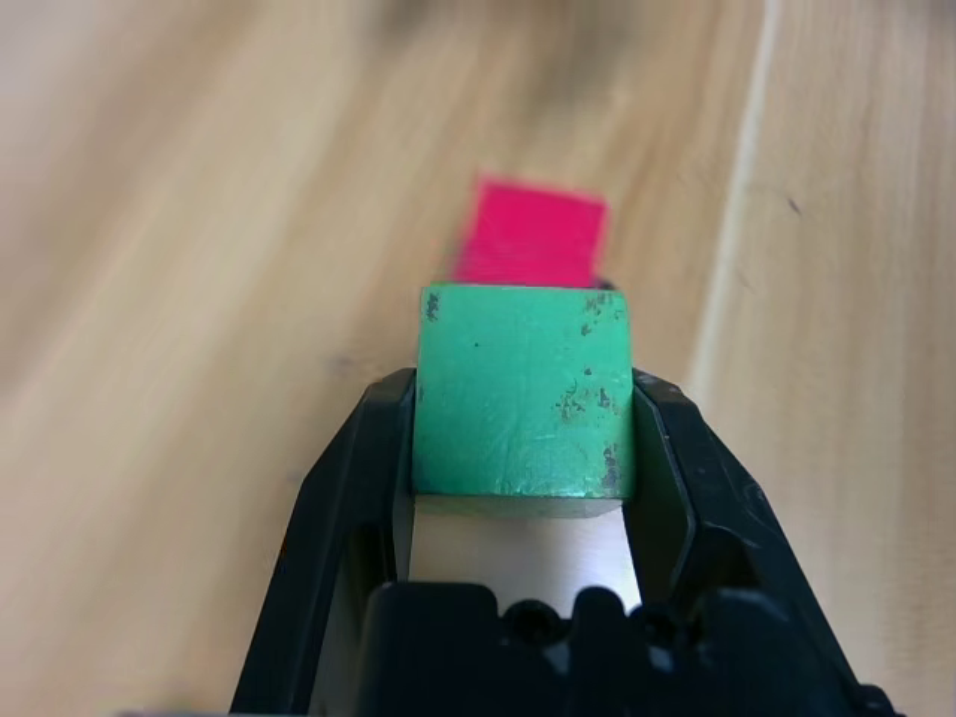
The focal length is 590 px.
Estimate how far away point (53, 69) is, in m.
0.262
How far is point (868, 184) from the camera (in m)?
0.227
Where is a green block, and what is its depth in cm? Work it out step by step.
Position in the image: (523, 399)
Edge pixels: (418, 397), (631, 405)
Span in the image = √((631 − 418)² + (405 − 397)²) = 213 px
Physical span ≈ 3.8 cm
Depth = focal length × physical span ÷ span in the image = 590 × 3.8 ÷ 213 = 10.5 cm
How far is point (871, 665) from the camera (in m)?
0.163
